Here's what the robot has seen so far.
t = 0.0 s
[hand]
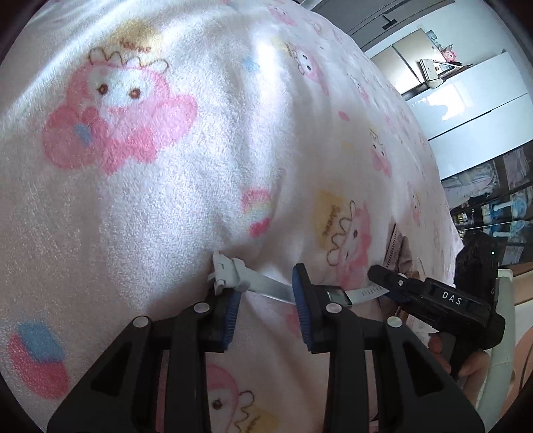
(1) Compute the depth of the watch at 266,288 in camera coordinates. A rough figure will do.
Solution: 10 cm
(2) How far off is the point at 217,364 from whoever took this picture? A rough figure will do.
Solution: 8 cm
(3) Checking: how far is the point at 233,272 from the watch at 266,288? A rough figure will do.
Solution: 2 cm
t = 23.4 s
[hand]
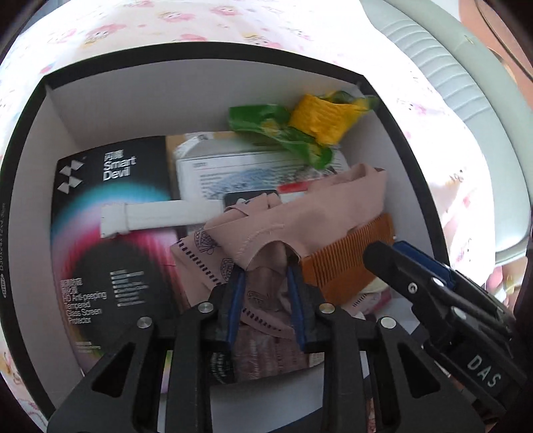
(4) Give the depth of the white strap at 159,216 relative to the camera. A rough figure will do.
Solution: 11 cm
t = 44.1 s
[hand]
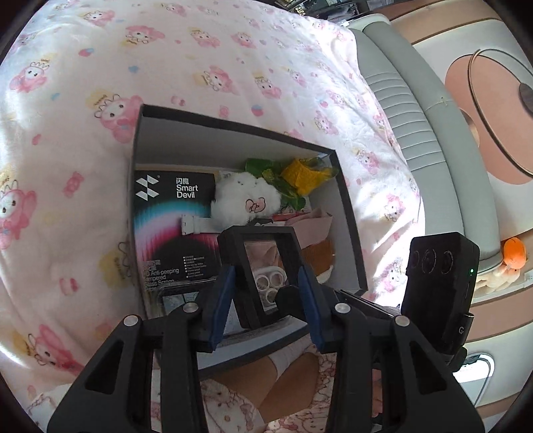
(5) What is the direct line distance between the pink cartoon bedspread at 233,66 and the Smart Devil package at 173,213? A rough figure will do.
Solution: 37 cm
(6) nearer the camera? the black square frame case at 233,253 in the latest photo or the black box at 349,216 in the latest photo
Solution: the black square frame case
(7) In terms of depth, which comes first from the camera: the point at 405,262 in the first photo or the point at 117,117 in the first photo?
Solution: the point at 117,117 in the first photo
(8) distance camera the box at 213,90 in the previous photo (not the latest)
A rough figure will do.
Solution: 14 cm
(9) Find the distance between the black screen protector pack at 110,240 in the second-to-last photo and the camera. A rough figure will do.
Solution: 10 cm
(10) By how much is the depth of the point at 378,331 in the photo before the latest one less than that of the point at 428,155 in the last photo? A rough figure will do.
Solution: 58 cm
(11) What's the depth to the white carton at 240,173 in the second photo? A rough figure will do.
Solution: 15 cm
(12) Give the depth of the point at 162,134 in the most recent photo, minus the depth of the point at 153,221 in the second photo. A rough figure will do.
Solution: 7 cm
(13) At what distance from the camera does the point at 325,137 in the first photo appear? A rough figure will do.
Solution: 16 cm
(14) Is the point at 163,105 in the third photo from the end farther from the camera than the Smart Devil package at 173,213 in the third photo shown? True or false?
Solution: false
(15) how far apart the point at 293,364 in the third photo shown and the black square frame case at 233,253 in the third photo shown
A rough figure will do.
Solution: 27 cm
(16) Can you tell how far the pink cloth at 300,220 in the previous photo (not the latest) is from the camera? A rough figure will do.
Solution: 12 cm
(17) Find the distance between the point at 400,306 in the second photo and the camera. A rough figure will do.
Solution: 15 cm
